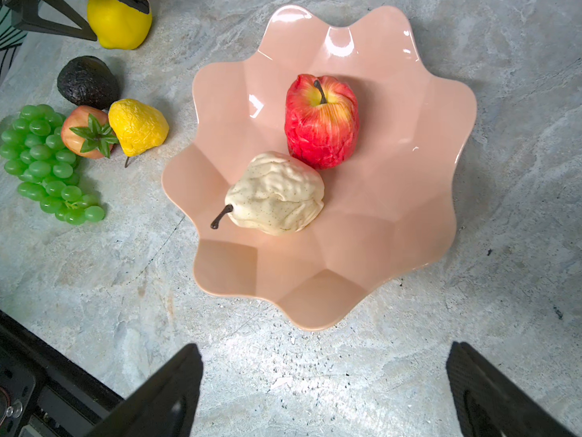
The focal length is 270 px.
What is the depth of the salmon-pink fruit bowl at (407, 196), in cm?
21.0
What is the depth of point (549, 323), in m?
0.202
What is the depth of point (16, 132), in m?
0.324
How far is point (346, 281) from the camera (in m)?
0.203
